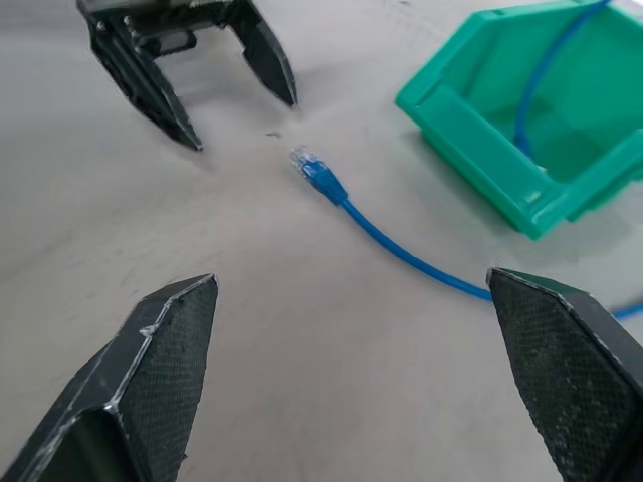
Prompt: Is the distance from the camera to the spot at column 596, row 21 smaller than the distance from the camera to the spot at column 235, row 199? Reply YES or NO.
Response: NO

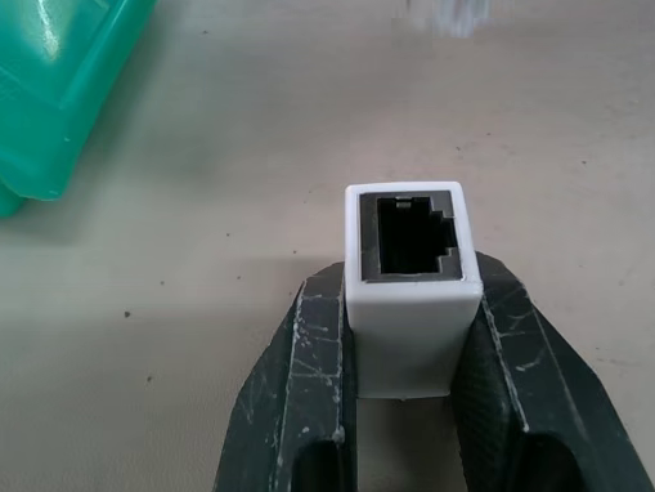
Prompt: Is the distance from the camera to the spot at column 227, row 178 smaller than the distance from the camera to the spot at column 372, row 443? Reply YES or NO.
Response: NO

